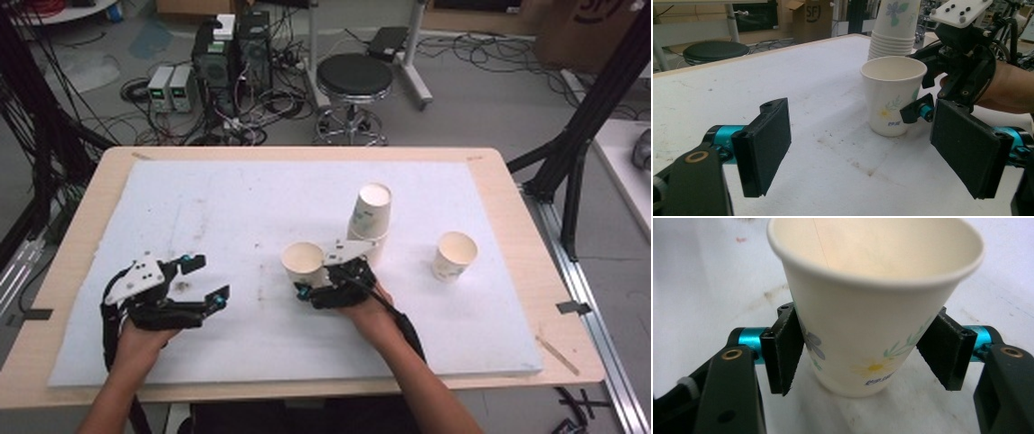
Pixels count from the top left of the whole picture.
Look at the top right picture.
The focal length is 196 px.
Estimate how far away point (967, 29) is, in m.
0.213
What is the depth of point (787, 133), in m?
0.101
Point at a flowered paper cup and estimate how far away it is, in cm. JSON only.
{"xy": [894, 96], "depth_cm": 21.4}
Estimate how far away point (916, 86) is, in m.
0.216
